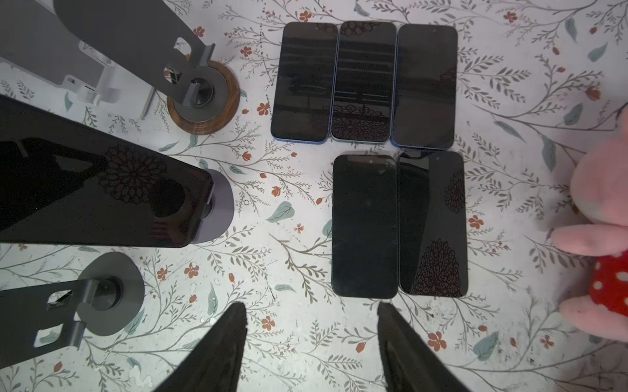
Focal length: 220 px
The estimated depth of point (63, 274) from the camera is 264 mm.
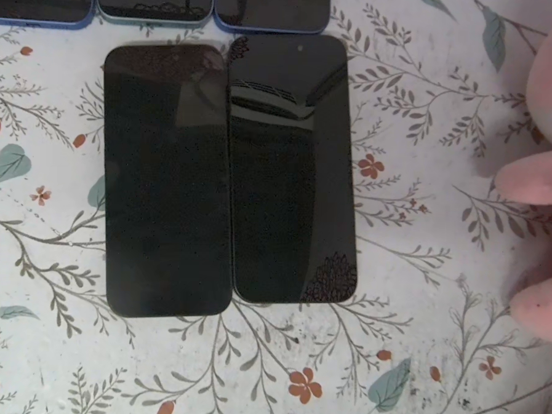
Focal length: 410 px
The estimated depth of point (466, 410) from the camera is 277 mm.
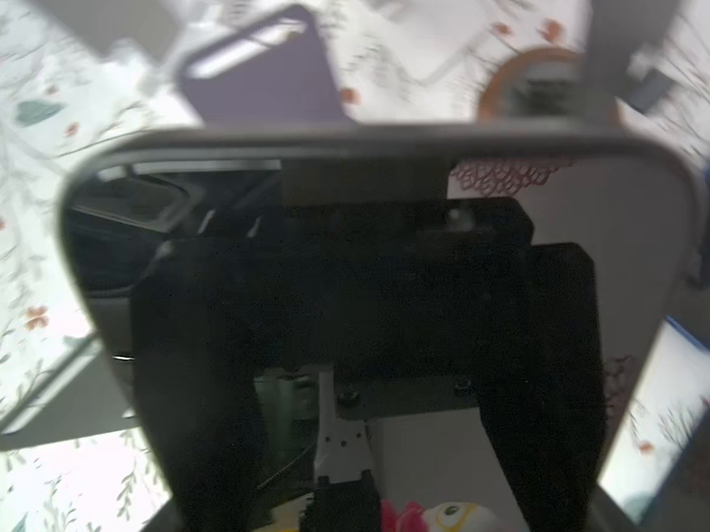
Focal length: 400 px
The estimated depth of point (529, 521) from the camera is 68 mm.
